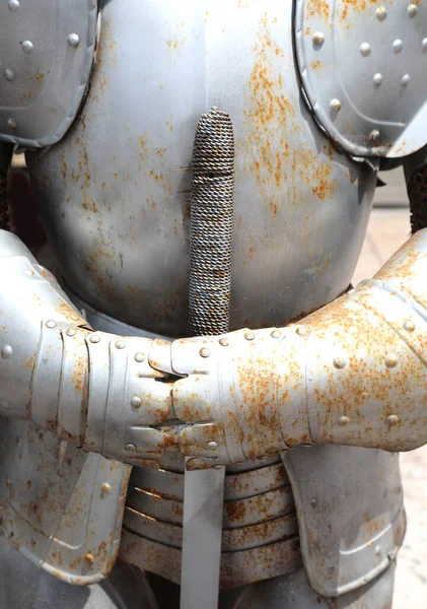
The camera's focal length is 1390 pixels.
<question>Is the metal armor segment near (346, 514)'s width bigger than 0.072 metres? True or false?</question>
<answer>true</answer>
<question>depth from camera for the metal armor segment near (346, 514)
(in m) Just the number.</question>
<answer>1.66</answer>
